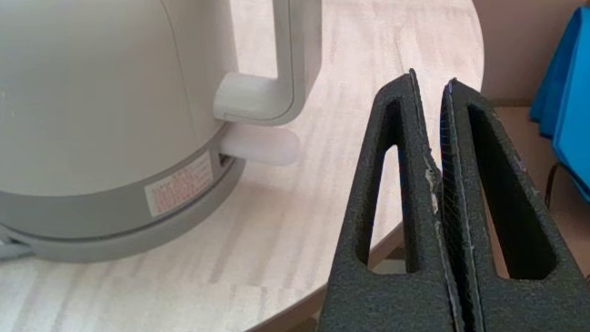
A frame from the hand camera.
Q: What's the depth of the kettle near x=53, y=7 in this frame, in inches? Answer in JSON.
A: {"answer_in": 7.9}
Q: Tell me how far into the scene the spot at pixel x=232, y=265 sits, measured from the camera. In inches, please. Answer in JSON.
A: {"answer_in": 11.9}
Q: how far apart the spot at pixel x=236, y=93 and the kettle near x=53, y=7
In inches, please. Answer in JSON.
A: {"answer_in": 3.2}
